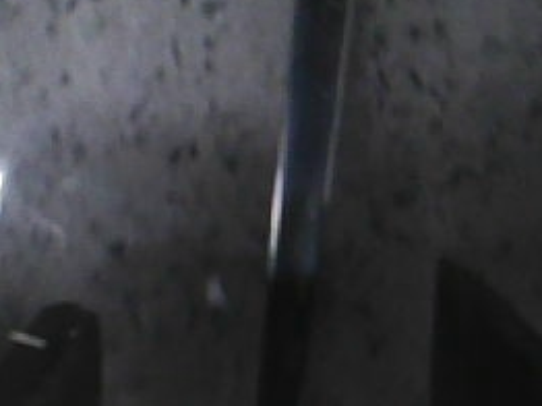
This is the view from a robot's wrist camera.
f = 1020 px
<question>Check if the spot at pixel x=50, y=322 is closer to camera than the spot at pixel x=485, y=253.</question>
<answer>yes</answer>
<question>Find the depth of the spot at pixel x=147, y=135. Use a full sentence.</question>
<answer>In camera coordinates, the spot at pixel x=147, y=135 has a depth of 5.1 inches.</answer>
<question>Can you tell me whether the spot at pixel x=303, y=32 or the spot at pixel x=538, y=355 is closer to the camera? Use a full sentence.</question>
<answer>Comparing the spot at pixel x=303, y=32 and the spot at pixel x=538, y=355, the smaller distance from the camera belongs to the spot at pixel x=538, y=355.</answer>
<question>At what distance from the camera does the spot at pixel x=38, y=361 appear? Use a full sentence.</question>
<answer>The spot at pixel x=38, y=361 lies at roughly 3.9 inches from the camera.</answer>
